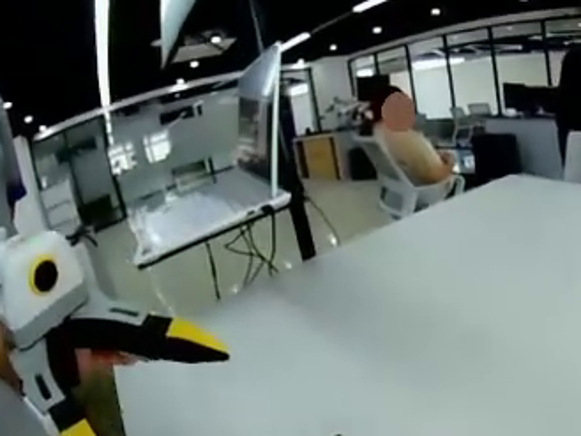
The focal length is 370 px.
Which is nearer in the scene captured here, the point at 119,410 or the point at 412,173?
the point at 119,410

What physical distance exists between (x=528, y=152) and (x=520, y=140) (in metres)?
0.205

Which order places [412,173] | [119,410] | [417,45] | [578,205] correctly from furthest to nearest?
[417,45] > [412,173] > [578,205] > [119,410]

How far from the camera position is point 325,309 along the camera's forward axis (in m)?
0.534

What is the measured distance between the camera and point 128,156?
17.367ft

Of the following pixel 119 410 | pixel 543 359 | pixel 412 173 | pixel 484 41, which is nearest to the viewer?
pixel 543 359

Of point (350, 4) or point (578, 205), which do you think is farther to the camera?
point (350, 4)

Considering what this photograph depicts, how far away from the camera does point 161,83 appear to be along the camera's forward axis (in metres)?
5.502

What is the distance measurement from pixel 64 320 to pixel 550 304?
53.0cm

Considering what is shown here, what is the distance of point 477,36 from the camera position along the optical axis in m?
4.920

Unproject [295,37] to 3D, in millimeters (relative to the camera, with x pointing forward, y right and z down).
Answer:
(5508, -35, -2893)

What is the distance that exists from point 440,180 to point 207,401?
1.998 metres

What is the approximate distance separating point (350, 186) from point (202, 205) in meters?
4.458

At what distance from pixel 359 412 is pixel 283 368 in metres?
0.128

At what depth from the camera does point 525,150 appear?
4.064 meters

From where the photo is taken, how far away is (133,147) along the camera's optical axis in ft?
17.391

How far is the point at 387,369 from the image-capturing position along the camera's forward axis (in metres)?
0.367

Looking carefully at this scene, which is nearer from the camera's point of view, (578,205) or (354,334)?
(354,334)

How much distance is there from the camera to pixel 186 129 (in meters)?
5.441

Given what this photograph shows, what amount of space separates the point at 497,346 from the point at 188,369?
15.57 inches

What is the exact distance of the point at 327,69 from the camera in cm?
596.0

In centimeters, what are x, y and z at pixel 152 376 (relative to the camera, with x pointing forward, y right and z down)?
(46.9, -20.3, 21.0)

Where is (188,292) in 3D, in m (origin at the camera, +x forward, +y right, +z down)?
(2.705, -0.781, 0.524)
